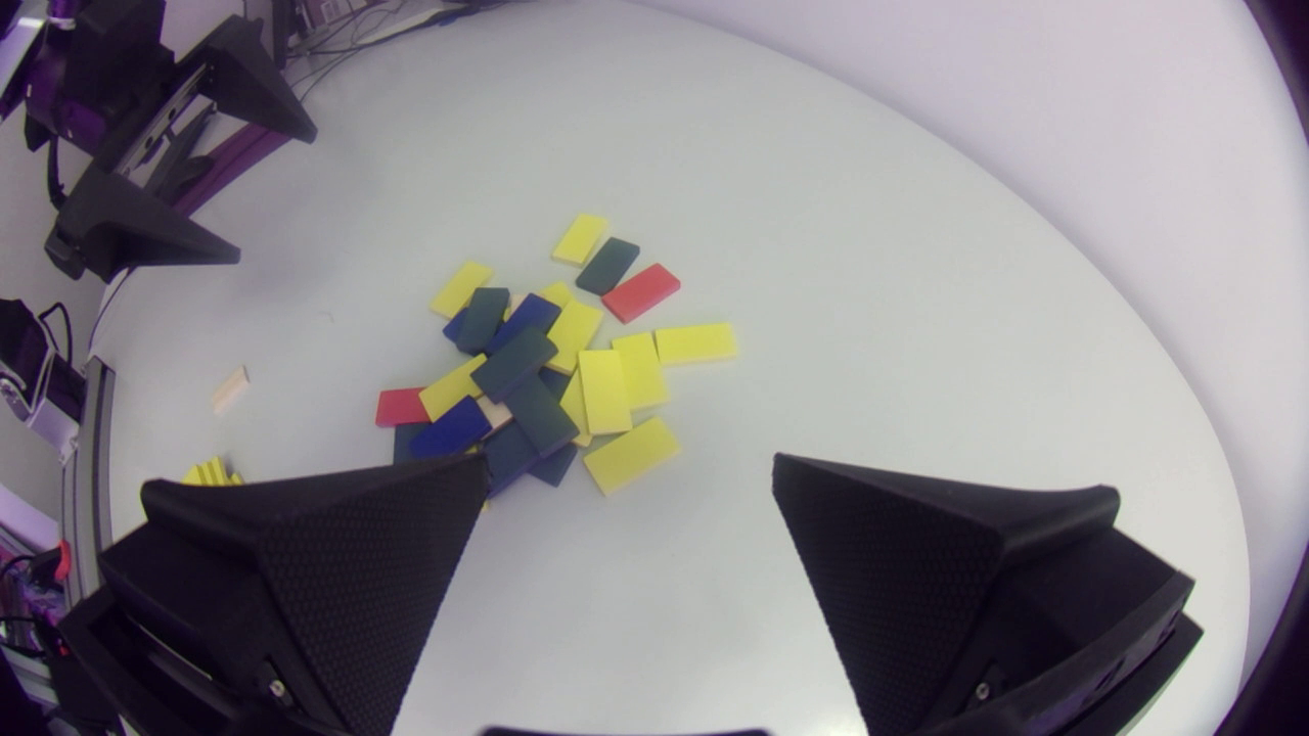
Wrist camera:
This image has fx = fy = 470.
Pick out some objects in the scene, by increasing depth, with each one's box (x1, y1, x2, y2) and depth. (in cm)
blue block: [483, 421, 540, 496]; 20.7 cm
blue block: [529, 444, 579, 488]; 21.0 cm
blue block: [410, 397, 492, 458]; 21.2 cm
yellow block: [583, 417, 681, 496]; 21.3 cm
blue block: [504, 376, 579, 457]; 21.5 cm
blue block: [393, 422, 430, 464]; 22.1 cm
yellow block: [560, 373, 593, 447]; 22.3 cm
blue block: [470, 326, 557, 403]; 22.5 cm
yellow block: [419, 354, 487, 421]; 22.6 cm
yellow block: [577, 350, 632, 435]; 22.8 cm
red block: [375, 387, 431, 427]; 23.0 cm
yellow block: [612, 332, 670, 410]; 23.3 cm
yellow block: [654, 323, 737, 365]; 24.5 cm
blue block: [485, 294, 561, 354]; 24.8 cm
yellow block: [546, 301, 603, 375]; 24.8 cm
blue block: [456, 287, 509, 355]; 25.5 cm
red block: [601, 264, 681, 324]; 26.6 cm
yellow block: [430, 262, 494, 318]; 27.1 cm
yellow block: [552, 214, 607, 266]; 29.0 cm

